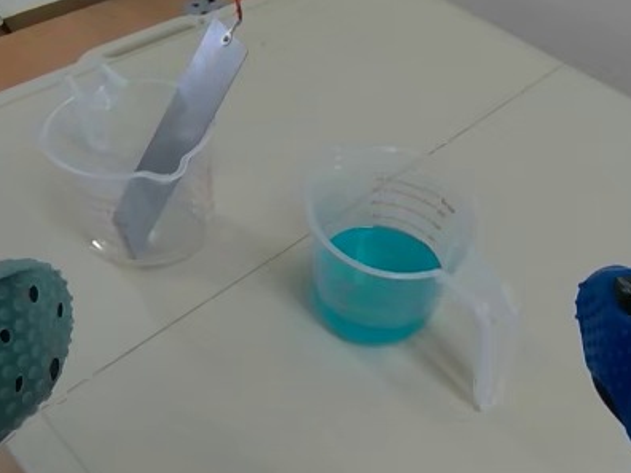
(1) How far away does the surface at (504, 430) sit from the point where this was shot? Answer in a sentence.
Solution: The z-distance from the camera to the surface at (504, 430) is 33.7 cm.
(2) Between the surface at (431, 102) and the surface at (75, 112), what's closest to the camera? Answer in a sentence.
Solution: Between the surface at (431, 102) and the surface at (75, 112), the lens is nearest to the surface at (75, 112).
(3) The surface at (607, 80) is how far from the camera? Answer in a sentence.
Solution: The distance from the camera to the surface at (607, 80) is 69.4 cm.
(4) How far does the camera sit from the surface at (16, 298)? Answer in a sentence.
Solution: Measured from the camera, the surface at (16, 298) is 10.1 cm away.
